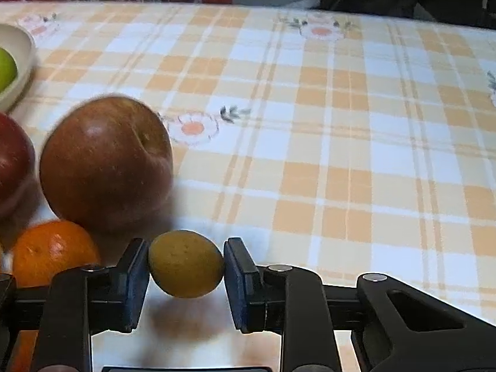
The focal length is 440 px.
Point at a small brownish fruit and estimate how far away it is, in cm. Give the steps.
Pixel: (185, 264)
Edges: (186, 231), (186, 297)
Apparent size = 297 - 231 = 66 px
Actual size ≈ 2.2 cm
Distance from the camera = focal length × actual size / apparent size = 440 × 2.2 / 66 = 14.7 cm
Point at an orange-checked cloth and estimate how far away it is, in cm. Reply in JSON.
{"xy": [460, 162], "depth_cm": 22.2}
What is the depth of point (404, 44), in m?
0.332
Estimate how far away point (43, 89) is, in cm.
32.2
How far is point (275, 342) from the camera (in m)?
0.161
